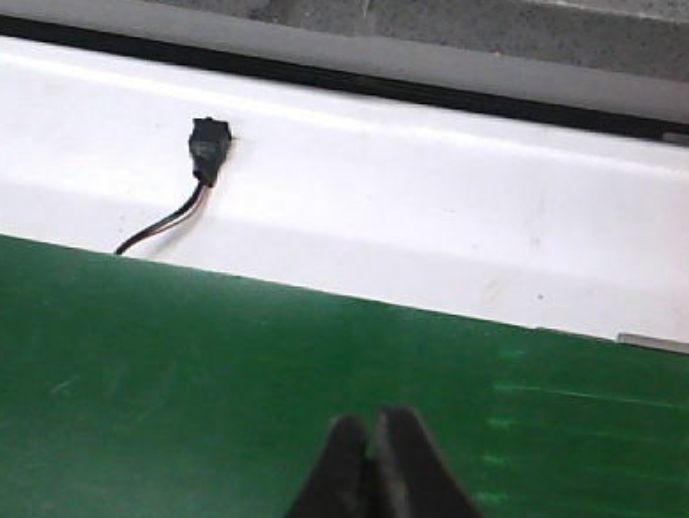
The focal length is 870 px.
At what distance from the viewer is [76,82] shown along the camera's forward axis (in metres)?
0.54

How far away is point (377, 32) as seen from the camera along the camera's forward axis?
18.60 inches

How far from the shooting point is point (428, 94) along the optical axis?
52.5 cm

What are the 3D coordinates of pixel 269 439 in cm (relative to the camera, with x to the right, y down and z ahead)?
(-2.9, 7.0, 34.1)

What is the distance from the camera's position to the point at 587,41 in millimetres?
442

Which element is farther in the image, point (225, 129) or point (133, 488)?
point (225, 129)

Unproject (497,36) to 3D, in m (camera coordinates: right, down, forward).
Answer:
(0.080, -0.117, 0.454)

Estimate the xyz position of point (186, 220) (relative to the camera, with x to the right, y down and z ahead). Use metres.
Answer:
(-0.087, -0.021, 0.481)

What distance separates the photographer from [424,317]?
14.37 inches

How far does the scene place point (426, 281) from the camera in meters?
0.45

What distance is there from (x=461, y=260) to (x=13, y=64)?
0.31 metres

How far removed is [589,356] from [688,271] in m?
0.13

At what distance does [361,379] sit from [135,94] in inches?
10.68

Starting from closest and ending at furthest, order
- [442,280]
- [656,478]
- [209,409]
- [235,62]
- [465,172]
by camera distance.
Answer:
1. [656,478]
2. [209,409]
3. [442,280]
4. [465,172]
5. [235,62]

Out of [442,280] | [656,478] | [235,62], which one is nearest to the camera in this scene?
[656,478]

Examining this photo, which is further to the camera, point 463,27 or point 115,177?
point 115,177

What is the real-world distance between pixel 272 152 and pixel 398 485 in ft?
1.39

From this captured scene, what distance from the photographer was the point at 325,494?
0.09 metres

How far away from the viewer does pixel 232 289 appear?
1.235ft

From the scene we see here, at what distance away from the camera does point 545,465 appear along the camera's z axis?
33.1cm

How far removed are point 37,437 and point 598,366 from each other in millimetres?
223

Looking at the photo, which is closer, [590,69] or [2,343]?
[2,343]

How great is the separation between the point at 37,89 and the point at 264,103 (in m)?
0.14
